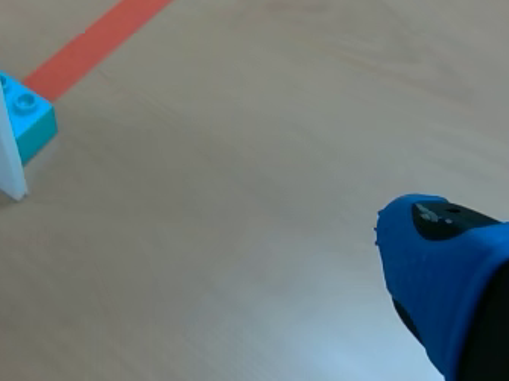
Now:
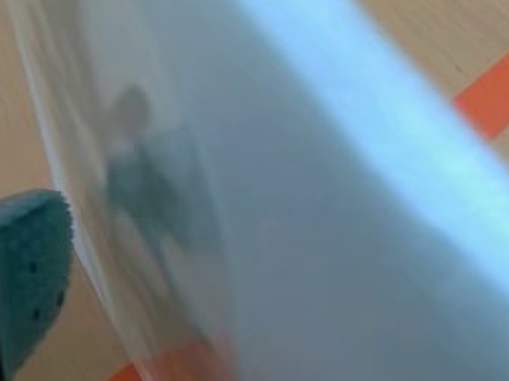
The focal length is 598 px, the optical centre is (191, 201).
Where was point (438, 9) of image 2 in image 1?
out of view
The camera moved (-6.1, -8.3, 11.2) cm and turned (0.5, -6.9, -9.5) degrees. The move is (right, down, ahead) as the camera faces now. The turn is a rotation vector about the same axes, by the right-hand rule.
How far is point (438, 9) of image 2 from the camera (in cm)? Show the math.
Same point in image 1: out of view, so can't triangulate
Depth by eye ≈ 24.4 cm
